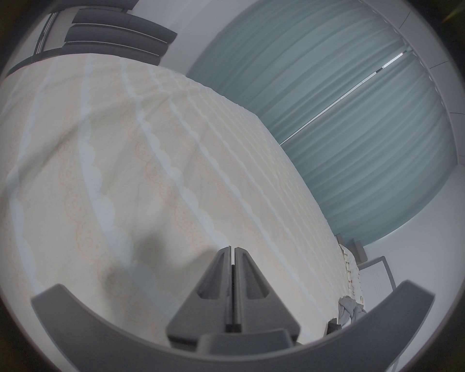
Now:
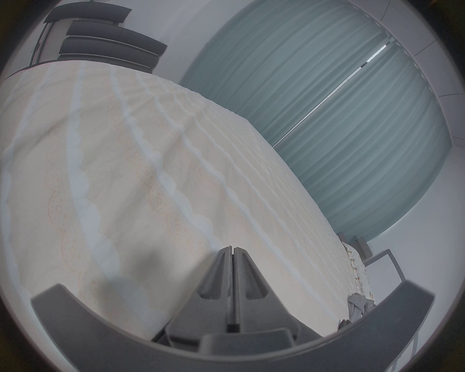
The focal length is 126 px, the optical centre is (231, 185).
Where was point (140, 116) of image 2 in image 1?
[155, 122]
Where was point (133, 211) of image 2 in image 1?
[162, 237]
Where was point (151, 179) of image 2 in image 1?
[175, 200]
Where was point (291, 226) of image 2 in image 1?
[295, 233]
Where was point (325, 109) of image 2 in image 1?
[335, 111]
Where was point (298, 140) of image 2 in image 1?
[306, 140]
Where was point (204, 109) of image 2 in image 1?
[217, 107]
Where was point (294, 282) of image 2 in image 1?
[294, 287]
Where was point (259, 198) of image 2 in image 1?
[269, 208]
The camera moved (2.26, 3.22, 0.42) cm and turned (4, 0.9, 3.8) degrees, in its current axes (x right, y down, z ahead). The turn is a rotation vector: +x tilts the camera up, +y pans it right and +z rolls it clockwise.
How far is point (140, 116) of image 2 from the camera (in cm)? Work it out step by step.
In image 1: (155, 122)
Lens distortion: too large to triangulate
Depth: about 14.6 cm
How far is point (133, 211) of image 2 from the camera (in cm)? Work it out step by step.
In image 1: (162, 237)
Lens distortion: too large to triangulate
Depth: about 8.3 cm
